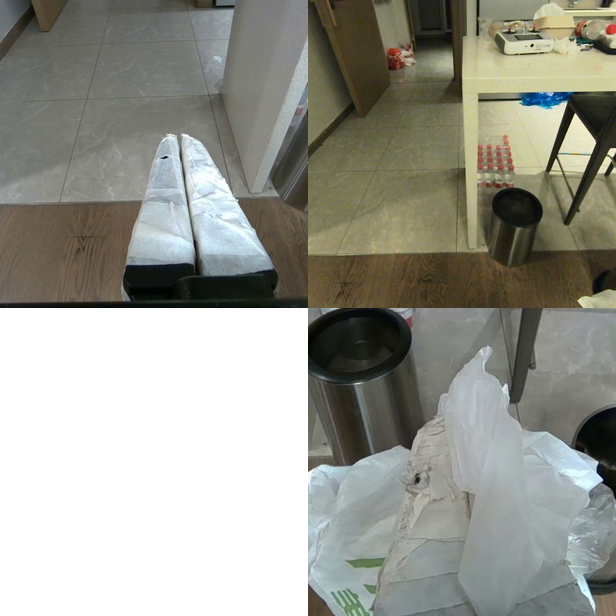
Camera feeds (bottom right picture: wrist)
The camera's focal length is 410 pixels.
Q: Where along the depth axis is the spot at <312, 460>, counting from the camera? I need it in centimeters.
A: approximately 94.2 cm
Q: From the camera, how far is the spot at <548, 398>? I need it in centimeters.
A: approximately 105.7 cm
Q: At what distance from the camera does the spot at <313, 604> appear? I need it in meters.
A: approximately 0.767 m
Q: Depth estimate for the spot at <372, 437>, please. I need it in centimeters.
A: approximately 78.3 cm
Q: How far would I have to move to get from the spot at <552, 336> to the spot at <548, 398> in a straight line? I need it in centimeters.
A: approximately 24.2 cm
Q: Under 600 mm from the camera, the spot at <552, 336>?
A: nope
